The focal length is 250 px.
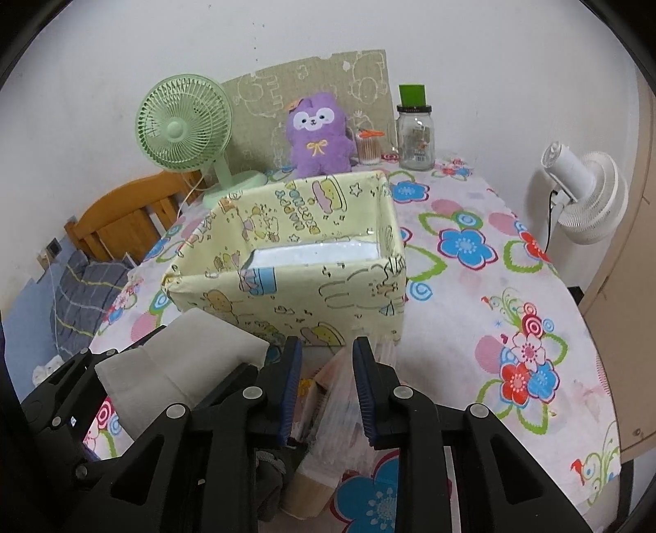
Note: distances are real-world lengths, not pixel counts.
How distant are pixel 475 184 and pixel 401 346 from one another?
378mm

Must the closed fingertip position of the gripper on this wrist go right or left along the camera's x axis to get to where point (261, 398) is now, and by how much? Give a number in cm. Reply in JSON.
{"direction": "left", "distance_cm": 2.2}

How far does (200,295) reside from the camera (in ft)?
0.583

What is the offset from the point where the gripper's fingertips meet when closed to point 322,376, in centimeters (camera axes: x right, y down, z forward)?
(-0.4, 4.3, 7.0)

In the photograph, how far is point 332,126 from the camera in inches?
18.04

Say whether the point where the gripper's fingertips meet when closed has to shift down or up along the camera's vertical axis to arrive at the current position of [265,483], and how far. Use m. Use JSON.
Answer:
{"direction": "down", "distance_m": 0.085}

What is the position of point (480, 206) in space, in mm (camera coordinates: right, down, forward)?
(252, -122, 343)

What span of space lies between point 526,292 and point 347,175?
0.239 metres

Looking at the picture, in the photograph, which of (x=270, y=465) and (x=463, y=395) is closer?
(x=270, y=465)

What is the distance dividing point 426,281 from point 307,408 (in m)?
0.176

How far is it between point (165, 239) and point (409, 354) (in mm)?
534

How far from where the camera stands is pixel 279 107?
513 millimetres

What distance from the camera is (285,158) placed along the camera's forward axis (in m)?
0.612

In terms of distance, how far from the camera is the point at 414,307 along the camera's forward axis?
0.237m

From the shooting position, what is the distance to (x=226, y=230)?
280 mm

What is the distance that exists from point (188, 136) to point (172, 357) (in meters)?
0.441

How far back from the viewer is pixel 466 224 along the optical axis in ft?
1.033

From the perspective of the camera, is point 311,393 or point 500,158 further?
point 500,158

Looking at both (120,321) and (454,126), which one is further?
(454,126)

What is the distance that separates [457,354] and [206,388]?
0.192 metres

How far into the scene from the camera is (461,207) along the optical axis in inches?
13.65

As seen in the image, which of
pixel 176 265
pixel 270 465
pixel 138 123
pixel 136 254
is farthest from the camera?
pixel 136 254

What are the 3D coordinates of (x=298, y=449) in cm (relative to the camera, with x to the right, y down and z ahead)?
(-2.0, 12.5, 15.7)

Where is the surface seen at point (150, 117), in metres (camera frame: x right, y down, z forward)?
(-0.339, -0.314, 0.320)

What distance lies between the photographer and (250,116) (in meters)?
0.528

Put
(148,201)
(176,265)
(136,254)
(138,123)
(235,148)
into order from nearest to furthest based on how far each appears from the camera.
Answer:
(176,265) → (138,123) → (235,148) → (148,201) → (136,254)

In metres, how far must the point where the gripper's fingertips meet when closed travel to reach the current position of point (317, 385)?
0.077
